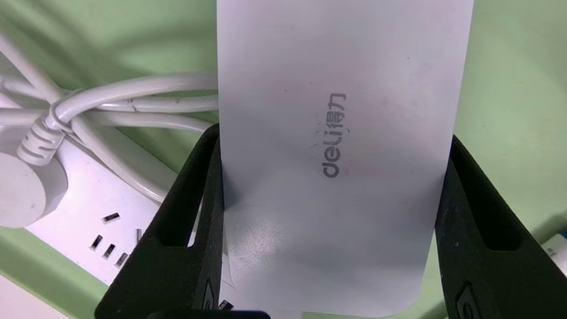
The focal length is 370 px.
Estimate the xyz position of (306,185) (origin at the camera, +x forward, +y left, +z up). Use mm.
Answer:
(106, -7, -7)

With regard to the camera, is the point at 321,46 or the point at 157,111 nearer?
the point at 321,46

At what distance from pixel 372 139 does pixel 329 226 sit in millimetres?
29

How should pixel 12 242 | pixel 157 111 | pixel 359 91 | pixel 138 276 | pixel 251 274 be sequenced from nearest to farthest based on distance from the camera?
pixel 138 276, pixel 359 91, pixel 251 274, pixel 157 111, pixel 12 242

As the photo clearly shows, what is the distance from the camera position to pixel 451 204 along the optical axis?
0.10 meters

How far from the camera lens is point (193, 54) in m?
0.16

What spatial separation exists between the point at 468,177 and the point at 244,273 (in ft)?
0.24

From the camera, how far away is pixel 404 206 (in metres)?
0.11

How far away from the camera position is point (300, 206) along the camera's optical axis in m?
0.11

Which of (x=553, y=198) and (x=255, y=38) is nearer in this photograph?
(x=255, y=38)

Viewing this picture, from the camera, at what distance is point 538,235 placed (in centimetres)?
16.4

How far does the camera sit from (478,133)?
154 mm

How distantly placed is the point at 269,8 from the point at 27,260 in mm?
199

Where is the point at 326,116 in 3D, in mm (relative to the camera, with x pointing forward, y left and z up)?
(99, -11, 12)

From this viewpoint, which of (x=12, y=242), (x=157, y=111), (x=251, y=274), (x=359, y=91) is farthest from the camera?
(x=12, y=242)

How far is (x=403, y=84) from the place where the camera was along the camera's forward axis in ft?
0.31

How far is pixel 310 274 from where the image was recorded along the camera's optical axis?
0.12 metres

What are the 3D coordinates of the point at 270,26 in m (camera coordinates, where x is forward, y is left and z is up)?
(0.092, 0.003, 0.033)

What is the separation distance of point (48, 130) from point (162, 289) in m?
0.09

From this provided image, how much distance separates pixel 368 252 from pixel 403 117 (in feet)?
0.14

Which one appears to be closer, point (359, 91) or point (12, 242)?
point (359, 91)

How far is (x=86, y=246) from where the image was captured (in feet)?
0.52

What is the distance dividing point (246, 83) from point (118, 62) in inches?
3.77
